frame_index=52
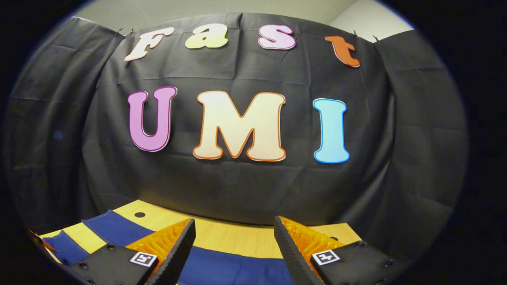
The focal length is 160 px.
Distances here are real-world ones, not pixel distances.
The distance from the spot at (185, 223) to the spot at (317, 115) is 0.622 m.
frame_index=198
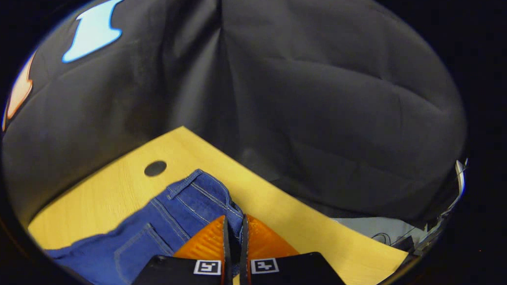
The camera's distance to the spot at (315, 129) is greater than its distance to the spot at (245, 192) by 0.264 m.
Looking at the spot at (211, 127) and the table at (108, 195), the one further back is the spot at (211, 127).
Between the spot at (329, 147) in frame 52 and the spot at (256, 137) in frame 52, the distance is 0.305 m.
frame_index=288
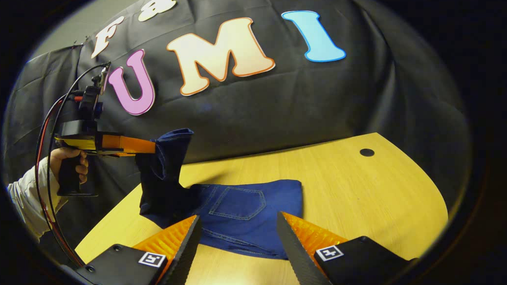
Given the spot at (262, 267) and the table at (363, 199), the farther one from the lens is the table at (363, 199).
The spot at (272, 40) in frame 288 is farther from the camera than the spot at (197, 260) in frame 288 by 0.224 m.
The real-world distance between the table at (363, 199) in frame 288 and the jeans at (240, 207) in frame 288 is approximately 0.295 m.
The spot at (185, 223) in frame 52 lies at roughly 0.115 m from the camera.
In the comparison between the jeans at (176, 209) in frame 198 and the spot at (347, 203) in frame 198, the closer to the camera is the jeans at (176, 209) in frame 198.
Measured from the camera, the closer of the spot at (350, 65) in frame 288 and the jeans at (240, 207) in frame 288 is the jeans at (240, 207) in frame 288.
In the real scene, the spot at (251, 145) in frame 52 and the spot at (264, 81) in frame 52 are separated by 0.294 m, point to point.
